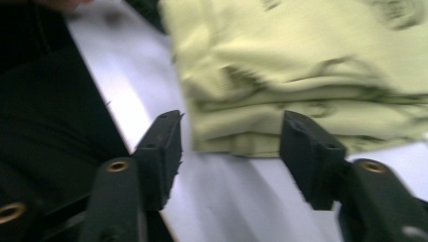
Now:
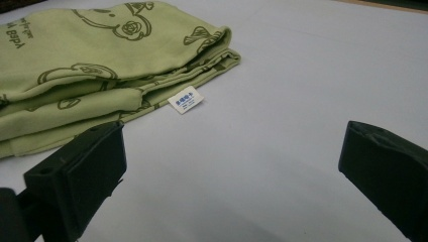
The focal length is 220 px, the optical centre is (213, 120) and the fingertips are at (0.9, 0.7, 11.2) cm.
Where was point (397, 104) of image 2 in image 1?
out of view
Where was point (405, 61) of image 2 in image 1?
out of view
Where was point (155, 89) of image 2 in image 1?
[422, 116]
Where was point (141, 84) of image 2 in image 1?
[400, 104]
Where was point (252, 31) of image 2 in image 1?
out of view
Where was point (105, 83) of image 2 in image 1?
[367, 92]
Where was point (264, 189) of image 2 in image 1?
out of view
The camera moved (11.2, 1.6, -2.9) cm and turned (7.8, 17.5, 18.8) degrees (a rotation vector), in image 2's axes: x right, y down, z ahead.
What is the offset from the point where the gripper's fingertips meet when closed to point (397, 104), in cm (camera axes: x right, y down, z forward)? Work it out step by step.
Same point in image 1: out of view, so can't triangulate
Depth by eye ≈ 19.2 cm
Right of the camera ≈ 16.2 cm
Down from the camera ≈ -1.5 cm
From the fingertips = (right, down, depth) − fingertips = (16.2, -1.5, 19.2) − (0.9, 0.7, 11.2) = (15.3, -2.2, 8.0) cm
Between the fingers? no
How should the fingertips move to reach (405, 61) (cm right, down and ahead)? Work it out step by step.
Same point in image 1: out of view, so can't triangulate
Depth by eye ≈ 24.2 cm
Right of the camera ≈ 21.3 cm
Down from the camera ≈ -6.7 cm
From the fingertips = (right, down, depth) − fingertips = (21.3, -6.7, 24.2) − (0.9, 0.7, 11.2) = (20.4, -7.4, 13.0) cm
Between the fingers? no
